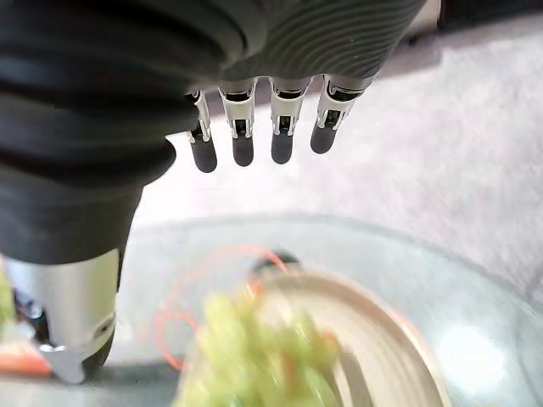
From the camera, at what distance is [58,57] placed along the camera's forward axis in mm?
37

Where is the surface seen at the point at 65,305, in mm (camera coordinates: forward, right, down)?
(82, -59, 27)

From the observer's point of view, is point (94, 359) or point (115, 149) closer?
point (115, 149)

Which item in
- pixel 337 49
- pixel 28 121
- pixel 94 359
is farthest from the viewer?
pixel 94 359

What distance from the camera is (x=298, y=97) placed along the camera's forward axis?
0.416 ft

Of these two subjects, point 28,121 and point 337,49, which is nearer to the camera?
point 28,121

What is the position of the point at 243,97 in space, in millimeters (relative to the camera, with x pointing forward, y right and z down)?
(127, -7, -57)

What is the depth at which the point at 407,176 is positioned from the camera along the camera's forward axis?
23.39 inches

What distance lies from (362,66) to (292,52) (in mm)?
23

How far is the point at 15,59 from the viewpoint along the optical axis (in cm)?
3.8

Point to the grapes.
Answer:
[254, 355]

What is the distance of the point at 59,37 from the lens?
36mm

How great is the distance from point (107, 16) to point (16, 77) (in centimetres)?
1.6

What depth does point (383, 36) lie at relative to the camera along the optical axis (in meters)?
0.064

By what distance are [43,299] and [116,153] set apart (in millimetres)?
57

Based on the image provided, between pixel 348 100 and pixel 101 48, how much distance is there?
0.094 meters

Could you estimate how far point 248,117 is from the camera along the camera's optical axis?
150mm

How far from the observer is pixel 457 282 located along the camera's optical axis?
22.4cm
